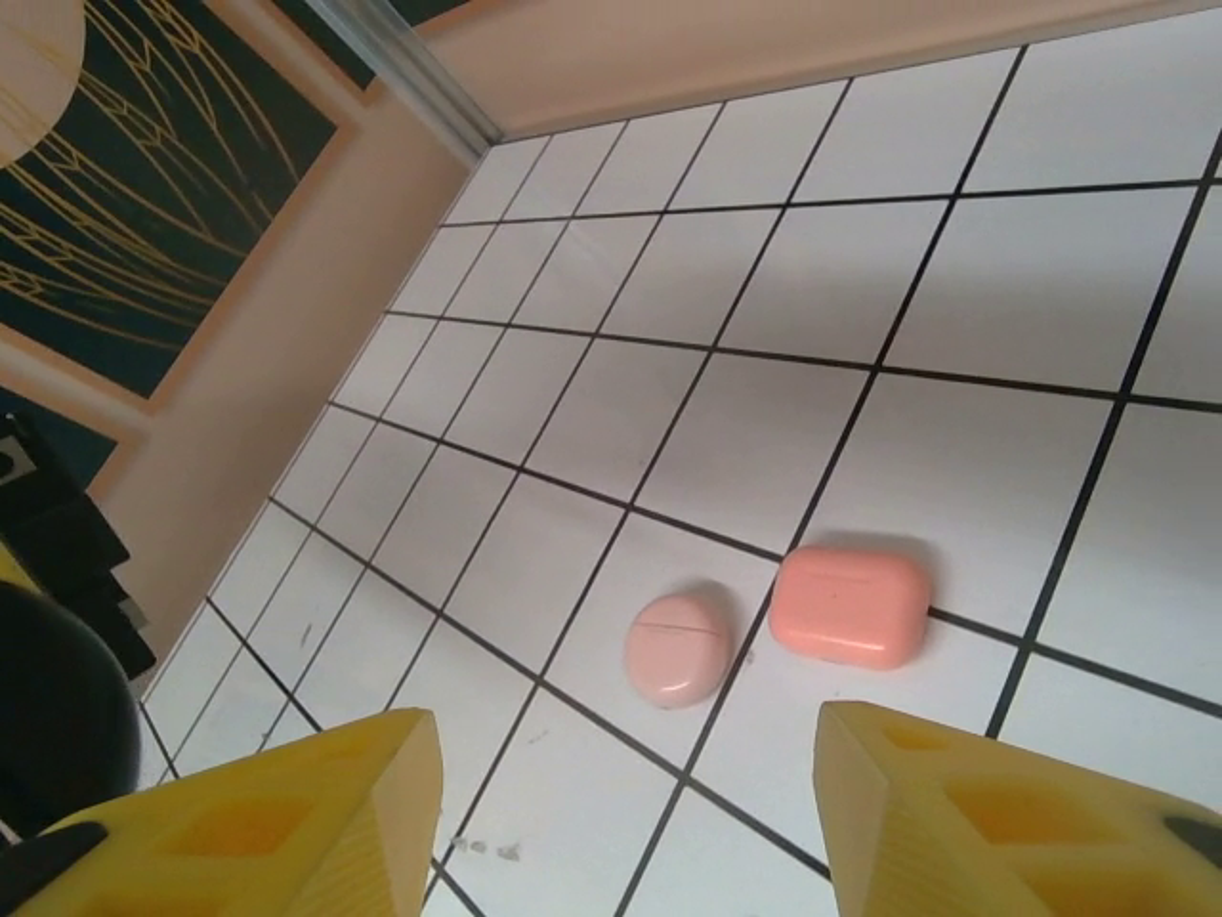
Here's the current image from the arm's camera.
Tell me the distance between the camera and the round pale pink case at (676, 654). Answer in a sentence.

The camera is 13 inches from the round pale pink case at (676, 654).

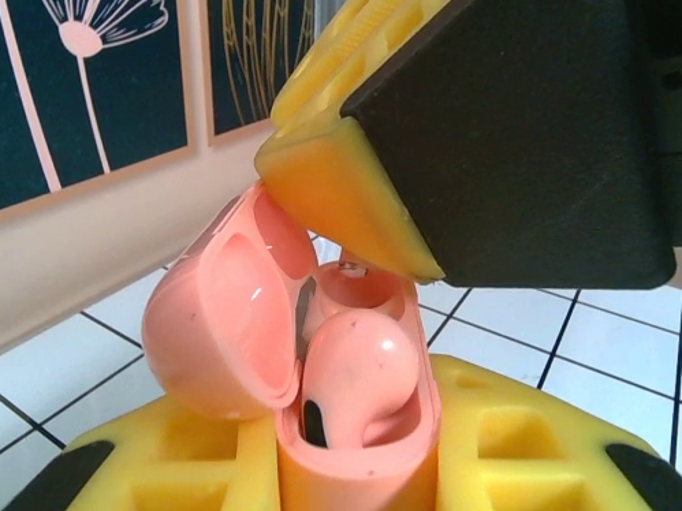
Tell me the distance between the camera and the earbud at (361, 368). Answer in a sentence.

The camera is 3 inches from the earbud at (361, 368).

